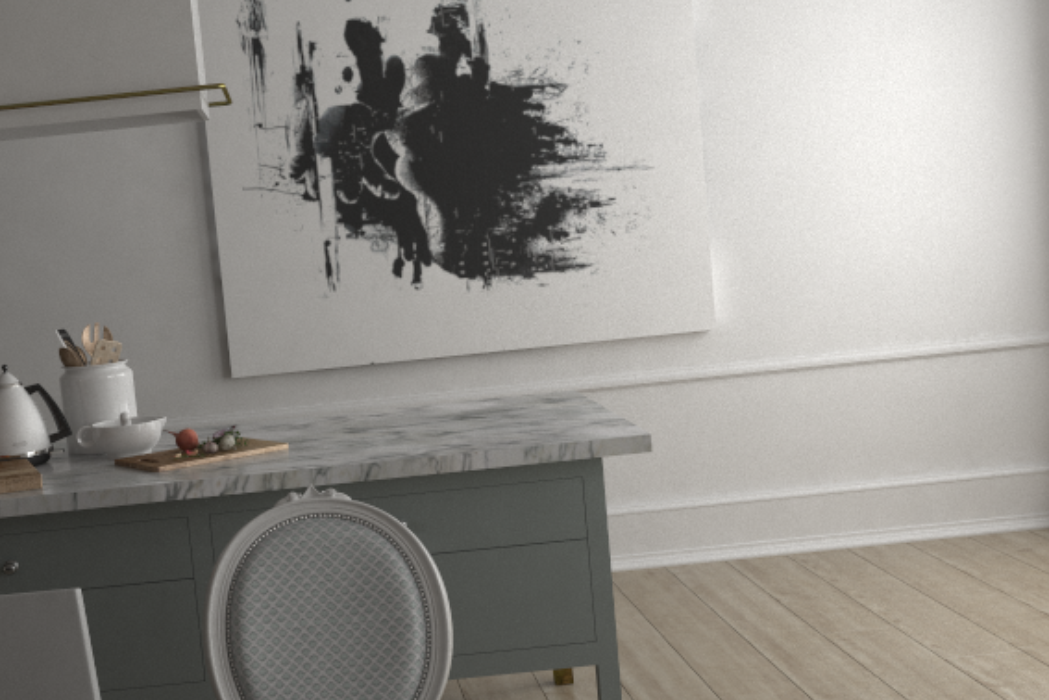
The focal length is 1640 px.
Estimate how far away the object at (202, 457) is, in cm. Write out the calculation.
Endpoints: (123, 467), (283, 442)
True size ≈ 36.1 cm
Apparent size = √((283 - 123)² + (467 - 442)²) = 162 px
Depth = focal length · true size / apparent size = 1640 · 36.1 / 162 = 365.5 cm
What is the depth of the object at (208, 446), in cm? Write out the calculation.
Endpoints: (175, 449), (246, 437)
True size ≈ 15.9 cm
Apparent size = √((246 - 175)² + (449 - 437)²) = 72 px
Depth = focal length · true size / apparent size = 1640 · 15.9 / 72 = 362.2 cm
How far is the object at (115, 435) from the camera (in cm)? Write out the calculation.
Endpoints: (75, 439), (165, 423)
True size ≈ 20.9 cm
Apparent size = √((165 - 75)² + (439 - 423)²) = 91 px
Depth = focal length · true size / apparent size = 1640 · 20.9 / 91 = 376.7 cm
